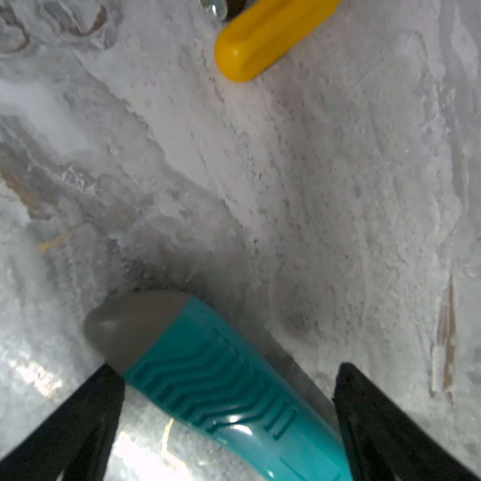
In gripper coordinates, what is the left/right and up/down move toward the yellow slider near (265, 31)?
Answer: It's 1.2 cm right and 10.3 cm up in the gripper's frame.
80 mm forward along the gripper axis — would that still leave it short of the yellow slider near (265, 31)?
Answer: nope
